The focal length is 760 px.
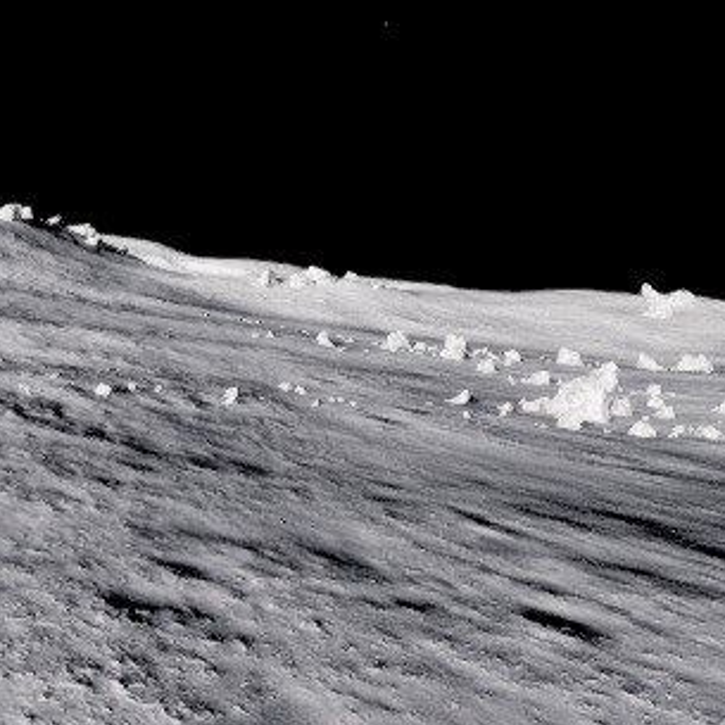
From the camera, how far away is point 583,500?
14.5 meters

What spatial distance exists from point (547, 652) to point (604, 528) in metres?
5.48

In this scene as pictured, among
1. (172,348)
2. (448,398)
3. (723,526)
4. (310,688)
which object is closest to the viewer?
(310,688)

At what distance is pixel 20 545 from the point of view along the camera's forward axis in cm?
747

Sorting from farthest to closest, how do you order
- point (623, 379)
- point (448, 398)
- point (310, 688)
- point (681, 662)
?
point (623, 379), point (448, 398), point (681, 662), point (310, 688)

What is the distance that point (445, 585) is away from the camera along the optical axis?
8734mm

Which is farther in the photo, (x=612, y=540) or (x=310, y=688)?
(x=612, y=540)

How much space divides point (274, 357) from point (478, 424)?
13609 mm

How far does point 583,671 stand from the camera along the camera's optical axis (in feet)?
23.8

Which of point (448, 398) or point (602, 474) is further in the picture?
point (448, 398)

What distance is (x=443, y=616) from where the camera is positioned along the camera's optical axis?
784 centimetres

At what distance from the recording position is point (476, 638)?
749 centimetres

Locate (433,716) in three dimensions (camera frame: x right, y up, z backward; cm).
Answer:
(43, -249, -590)

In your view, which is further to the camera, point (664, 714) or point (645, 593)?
point (645, 593)

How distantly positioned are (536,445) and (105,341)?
1787 cm

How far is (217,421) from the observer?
1643 cm

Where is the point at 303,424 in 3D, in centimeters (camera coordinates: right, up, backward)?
(-149, -139, -1781)

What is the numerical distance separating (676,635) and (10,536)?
22.2 ft

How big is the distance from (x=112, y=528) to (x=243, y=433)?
7.08m

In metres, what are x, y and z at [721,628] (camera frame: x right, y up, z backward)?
(3.52, -2.67, -9.02)

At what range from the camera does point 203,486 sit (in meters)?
11.0

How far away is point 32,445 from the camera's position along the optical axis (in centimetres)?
1170

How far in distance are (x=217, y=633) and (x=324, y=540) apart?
315 centimetres
